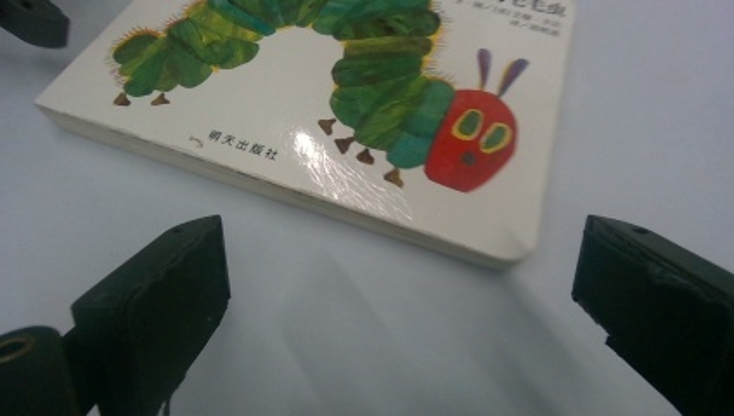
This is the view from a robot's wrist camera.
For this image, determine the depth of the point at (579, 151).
Along the camera's viewing axis, the point at (579, 151) is 14 cm out.
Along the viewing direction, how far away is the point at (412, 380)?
The distance from the camera to the point at (412, 380) is 11 cm.
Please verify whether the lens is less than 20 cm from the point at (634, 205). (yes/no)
Yes.
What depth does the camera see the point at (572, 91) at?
The camera sees the point at (572, 91) at a depth of 15 cm.
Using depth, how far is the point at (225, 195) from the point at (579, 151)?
The actual distance between the point at (225, 195) and the point at (579, 151) is close to 13 cm.
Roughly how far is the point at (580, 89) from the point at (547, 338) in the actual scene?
Measured point to point, the point at (580, 89) and the point at (547, 338) are 10 cm apart.
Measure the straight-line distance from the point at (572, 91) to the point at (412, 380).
The 3D distance between the point at (572, 91) and the point at (412, 380) comes to 13 cm.
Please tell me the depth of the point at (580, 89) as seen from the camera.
The z-distance from the camera to the point at (580, 89) is 15 cm.
